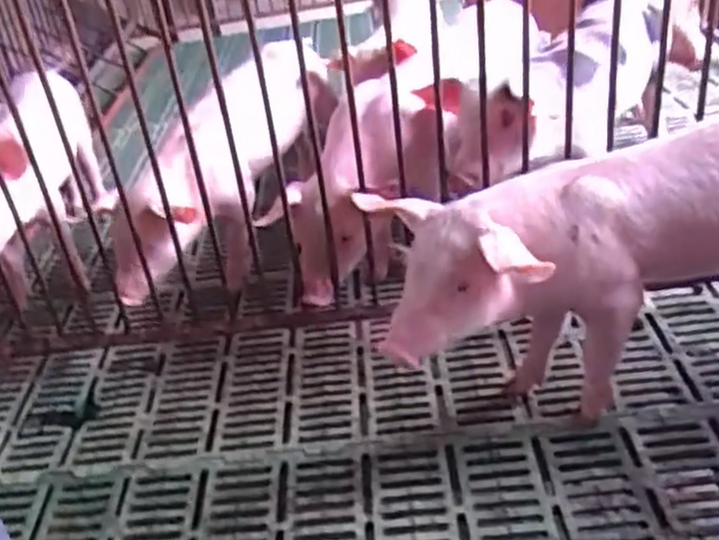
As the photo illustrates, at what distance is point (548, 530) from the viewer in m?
0.822

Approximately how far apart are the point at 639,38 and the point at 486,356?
509 millimetres

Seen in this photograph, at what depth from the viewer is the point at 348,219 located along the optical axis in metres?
1.036

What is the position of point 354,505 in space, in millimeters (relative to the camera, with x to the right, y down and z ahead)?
(-9, 267, 879)

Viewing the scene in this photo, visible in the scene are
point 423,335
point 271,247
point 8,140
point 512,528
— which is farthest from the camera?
point 271,247

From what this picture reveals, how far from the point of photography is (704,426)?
903 mm

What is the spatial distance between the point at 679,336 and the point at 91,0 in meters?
0.969

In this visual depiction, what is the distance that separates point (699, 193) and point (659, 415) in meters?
0.294

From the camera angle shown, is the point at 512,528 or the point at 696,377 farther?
the point at 696,377

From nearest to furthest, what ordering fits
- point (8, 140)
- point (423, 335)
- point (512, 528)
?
point (423, 335)
point (512, 528)
point (8, 140)

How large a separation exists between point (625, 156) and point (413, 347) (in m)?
0.299

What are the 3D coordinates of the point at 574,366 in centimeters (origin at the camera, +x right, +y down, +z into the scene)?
(27.7, 12.3, 101.0)

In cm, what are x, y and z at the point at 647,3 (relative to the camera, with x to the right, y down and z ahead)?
(45.2, -42.1, 119.8)

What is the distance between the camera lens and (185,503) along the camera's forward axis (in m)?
0.922

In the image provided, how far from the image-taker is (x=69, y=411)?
3.608 ft

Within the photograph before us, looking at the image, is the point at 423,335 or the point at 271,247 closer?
the point at 423,335

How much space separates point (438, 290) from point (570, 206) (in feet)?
0.519

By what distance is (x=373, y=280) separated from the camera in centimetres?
122.2

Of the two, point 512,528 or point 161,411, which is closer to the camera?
point 512,528

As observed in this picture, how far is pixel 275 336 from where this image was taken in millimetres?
1138

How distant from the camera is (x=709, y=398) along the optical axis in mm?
950

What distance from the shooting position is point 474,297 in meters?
0.745

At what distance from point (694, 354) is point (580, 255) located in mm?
348
